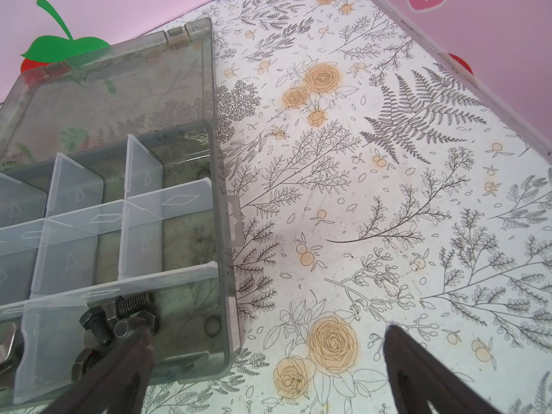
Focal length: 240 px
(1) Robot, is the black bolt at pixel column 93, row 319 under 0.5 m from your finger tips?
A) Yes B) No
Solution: A
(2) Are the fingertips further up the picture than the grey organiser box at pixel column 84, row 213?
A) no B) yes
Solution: A
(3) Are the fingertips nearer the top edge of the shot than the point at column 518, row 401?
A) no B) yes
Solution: B
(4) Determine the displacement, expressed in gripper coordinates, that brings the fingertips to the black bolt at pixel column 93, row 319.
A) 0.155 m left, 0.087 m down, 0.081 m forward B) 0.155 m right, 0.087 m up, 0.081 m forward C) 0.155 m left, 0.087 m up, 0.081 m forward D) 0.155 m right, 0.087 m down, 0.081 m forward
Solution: A
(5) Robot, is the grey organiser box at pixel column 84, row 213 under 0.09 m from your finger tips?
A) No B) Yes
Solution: A
